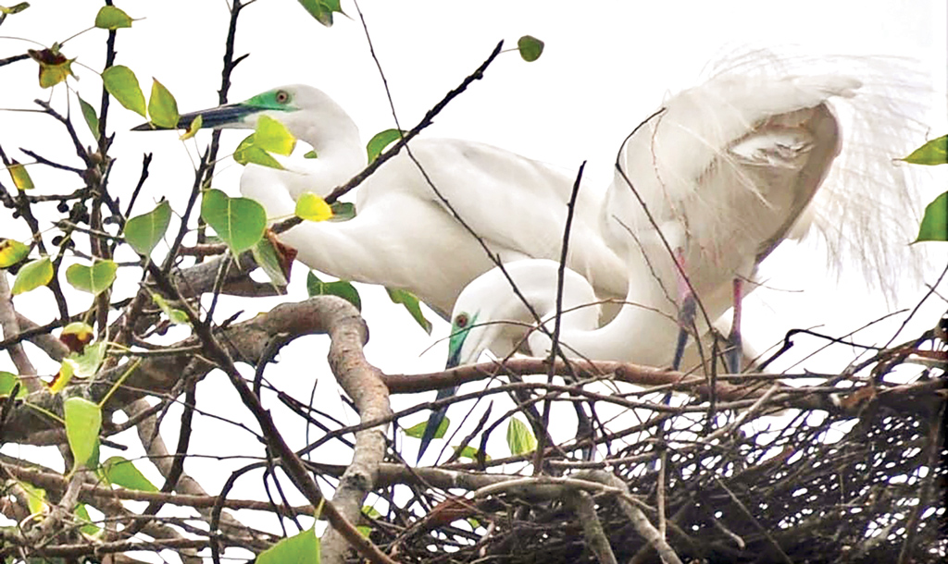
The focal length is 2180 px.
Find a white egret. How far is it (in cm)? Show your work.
Position in the image: (699, 210)
Edge pixels: (422, 445), (900, 116)
Size in the image = sqrt((900 - 422)^2 + (445 - 116)^2) = 580 px
Actual size ≈ 58.4 cm
Distance from the camera = focal length * actual size / size in the image = 2180 * 58.4 / 580 = 219.5 cm
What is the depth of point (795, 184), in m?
2.200
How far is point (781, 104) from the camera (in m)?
2.079
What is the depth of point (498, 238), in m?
2.463
